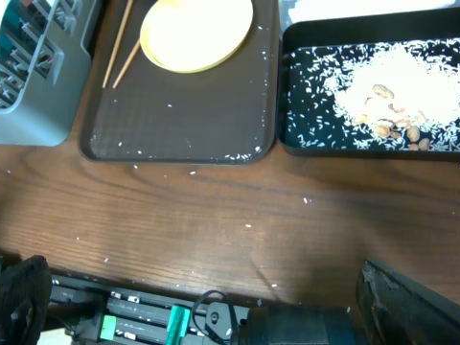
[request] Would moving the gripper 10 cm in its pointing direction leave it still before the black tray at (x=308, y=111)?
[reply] yes
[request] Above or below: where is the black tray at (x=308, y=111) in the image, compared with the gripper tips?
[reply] above
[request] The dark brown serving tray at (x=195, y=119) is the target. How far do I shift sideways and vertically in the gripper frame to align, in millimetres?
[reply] left 9 mm / down 47 mm
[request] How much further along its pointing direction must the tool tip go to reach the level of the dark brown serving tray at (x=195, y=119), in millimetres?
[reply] 367 mm
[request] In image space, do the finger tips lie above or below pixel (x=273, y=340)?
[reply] above
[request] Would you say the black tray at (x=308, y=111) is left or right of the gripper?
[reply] right
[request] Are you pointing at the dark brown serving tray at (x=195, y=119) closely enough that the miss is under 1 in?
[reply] no
